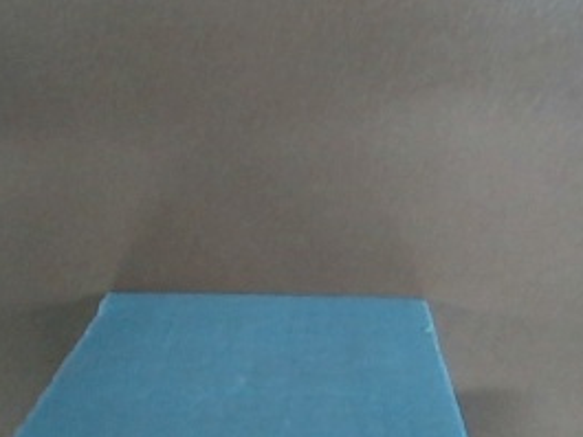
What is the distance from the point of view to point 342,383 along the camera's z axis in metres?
0.130

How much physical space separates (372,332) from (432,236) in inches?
0.88

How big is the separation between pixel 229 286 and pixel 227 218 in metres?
0.013

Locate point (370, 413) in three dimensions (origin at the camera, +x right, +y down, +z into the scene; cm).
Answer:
(1.1, 2.7, 12.2)

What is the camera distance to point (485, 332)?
16.1 centimetres

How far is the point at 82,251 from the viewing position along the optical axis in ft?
0.525

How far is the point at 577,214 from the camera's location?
0.502ft

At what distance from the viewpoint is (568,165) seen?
0.150m

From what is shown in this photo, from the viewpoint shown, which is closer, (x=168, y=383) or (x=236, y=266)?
(x=168, y=383)

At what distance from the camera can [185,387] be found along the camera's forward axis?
0.128 metres

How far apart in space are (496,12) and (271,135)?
44mm

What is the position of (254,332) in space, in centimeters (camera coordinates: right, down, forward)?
(-0.6, 1.9, 14.5)

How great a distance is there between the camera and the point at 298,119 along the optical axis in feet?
0.494

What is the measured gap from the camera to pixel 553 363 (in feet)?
0.533

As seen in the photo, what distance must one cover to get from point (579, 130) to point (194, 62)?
2.71 inches

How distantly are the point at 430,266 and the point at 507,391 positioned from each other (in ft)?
0.098

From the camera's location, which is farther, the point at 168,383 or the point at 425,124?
the point at 425,124

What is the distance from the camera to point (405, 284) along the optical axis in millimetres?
159

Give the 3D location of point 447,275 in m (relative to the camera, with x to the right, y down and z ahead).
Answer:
(0.029, 0.010, 0.158)
